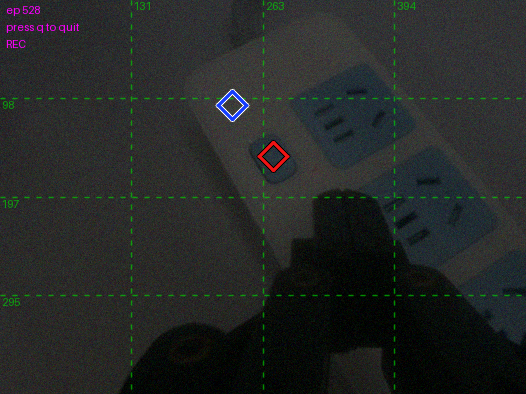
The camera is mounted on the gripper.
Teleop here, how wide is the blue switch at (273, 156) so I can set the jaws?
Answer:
1.2 cm.
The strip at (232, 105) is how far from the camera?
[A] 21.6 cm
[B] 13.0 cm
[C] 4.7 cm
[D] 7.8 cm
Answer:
B
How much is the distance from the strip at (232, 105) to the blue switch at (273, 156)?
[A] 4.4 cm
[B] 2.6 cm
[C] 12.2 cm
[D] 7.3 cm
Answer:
B
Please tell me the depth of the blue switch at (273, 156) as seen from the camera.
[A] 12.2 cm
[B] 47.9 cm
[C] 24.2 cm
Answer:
A
